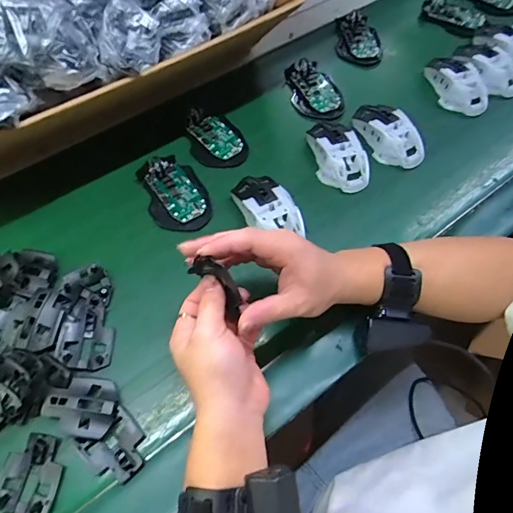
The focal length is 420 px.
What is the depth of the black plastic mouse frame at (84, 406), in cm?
39.4
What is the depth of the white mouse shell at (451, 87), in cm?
62.0
